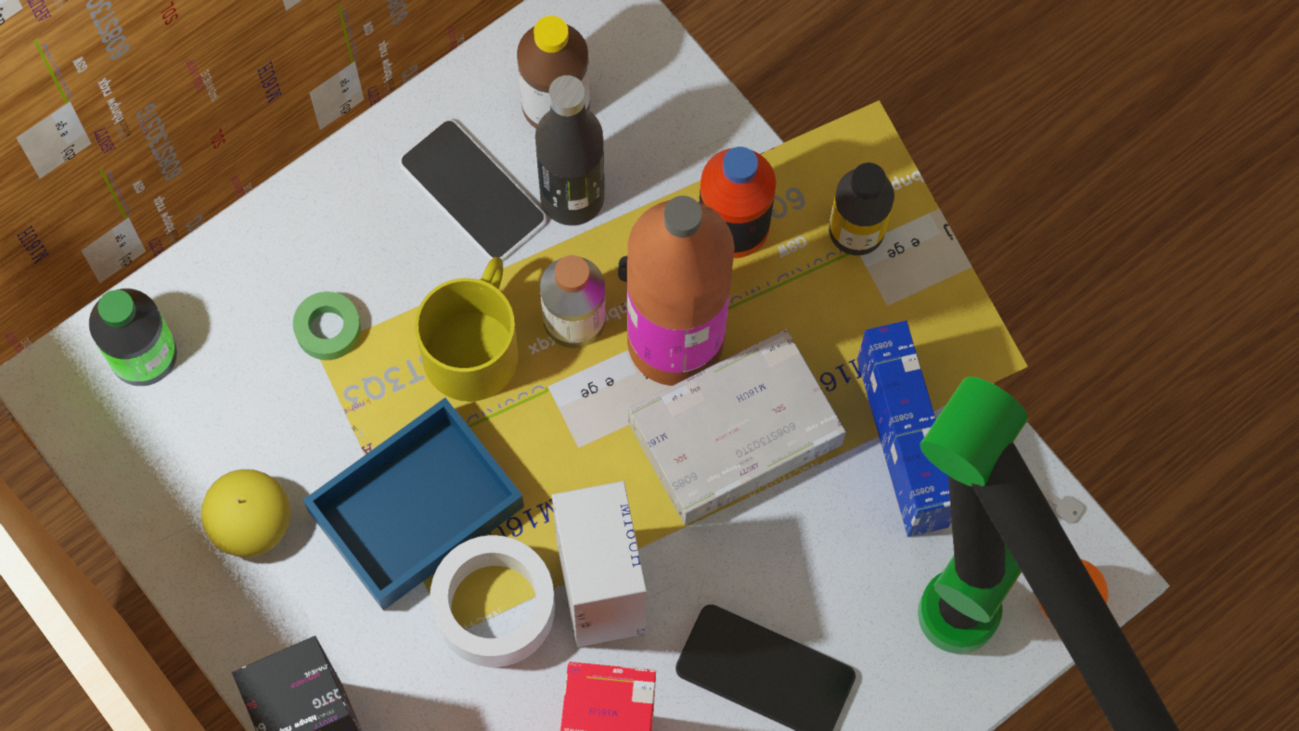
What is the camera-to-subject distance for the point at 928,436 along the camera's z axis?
1.766 metres

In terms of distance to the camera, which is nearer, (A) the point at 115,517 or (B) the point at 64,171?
(A) the point at 115,517

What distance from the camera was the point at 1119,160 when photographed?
3322 mm

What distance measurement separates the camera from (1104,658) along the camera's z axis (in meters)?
1.794

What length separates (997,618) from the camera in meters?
2.167

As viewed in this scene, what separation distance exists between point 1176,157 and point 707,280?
4.776 feet

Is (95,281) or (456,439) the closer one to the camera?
(456,439)

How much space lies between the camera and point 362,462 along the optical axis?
2200 mm

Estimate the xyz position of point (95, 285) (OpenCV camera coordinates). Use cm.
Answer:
(-58.6, -8.5, 264.7)

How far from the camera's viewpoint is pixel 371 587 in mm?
2165

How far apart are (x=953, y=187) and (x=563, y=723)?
1.510 meters

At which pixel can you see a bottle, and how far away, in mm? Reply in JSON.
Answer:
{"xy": [548, 62], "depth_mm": 2227}

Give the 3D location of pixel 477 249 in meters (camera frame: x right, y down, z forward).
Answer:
(-0.159, -0.107, 2.307)

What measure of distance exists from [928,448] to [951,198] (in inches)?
61.65

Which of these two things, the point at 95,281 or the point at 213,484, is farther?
the point at 95,281

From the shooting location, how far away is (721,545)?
7.285 ft

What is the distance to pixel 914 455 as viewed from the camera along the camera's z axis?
7.086 feet

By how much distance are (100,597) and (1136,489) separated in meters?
1.290

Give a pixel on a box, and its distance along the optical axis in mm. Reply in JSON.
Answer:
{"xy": [904, 426], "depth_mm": 2168}
